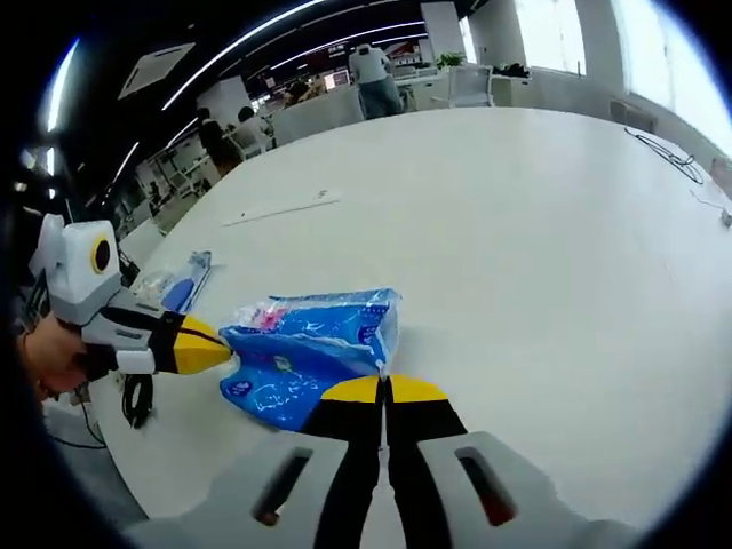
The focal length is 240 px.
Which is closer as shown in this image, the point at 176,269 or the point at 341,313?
the point at 341,313

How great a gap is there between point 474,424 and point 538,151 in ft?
1.540

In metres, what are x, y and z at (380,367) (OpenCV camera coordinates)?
(0.001, 0.053, 0.119)

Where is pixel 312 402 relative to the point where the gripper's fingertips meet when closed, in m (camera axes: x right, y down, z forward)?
(-0.053, 0.031, 0.005)

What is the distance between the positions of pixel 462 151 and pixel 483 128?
0.178 meters

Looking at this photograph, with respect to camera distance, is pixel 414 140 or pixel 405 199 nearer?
pixel 405 199

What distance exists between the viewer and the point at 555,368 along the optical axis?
129 mm

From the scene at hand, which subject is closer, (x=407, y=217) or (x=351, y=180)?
(x=407, y=217)

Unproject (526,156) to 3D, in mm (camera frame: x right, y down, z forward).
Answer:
(271, -203, 348)

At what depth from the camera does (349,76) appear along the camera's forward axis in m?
2.423

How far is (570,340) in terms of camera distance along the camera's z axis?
0.138 metres

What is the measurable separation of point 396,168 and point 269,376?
0.374 m

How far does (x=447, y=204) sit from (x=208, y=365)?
0.307m

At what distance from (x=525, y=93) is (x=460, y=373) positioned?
10.601ft

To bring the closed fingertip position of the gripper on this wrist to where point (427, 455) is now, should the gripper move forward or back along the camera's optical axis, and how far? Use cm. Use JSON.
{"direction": "back", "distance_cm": 7.7}

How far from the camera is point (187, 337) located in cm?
12.9

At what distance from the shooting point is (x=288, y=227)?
0.353 meters

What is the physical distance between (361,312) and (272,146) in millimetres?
3151

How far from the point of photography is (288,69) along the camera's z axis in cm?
254.1

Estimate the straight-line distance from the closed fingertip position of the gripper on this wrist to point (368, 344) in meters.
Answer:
0.021

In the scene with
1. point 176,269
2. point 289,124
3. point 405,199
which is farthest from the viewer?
point 289,124

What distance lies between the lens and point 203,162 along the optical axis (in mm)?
3094

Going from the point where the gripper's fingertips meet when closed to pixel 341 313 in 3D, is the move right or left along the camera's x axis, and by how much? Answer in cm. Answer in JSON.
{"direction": "left", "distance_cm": 3.7}

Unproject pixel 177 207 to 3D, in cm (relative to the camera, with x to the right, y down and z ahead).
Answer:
(-386.7, -114.3, 333.1)

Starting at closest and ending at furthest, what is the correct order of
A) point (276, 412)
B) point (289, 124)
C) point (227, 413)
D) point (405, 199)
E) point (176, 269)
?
1. point (276, 412)
2. point (227, 413)
3. point (405, 199)
4. point (176, 269)
5. point (289, 124)

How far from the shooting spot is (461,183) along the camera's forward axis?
320 mm

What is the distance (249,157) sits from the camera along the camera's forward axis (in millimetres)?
2559
